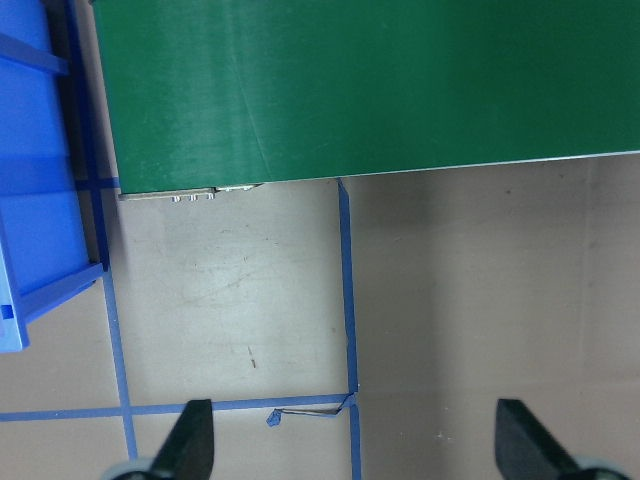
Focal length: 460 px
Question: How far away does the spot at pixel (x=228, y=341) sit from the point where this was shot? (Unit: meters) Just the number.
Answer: 0.472

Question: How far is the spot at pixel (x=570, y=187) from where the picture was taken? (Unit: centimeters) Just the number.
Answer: 44.7

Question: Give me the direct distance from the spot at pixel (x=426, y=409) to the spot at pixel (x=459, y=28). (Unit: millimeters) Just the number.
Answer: 366

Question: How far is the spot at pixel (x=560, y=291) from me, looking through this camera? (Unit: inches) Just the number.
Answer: 18.3

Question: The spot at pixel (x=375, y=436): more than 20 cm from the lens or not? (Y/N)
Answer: Y

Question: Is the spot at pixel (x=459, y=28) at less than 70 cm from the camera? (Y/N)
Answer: Y

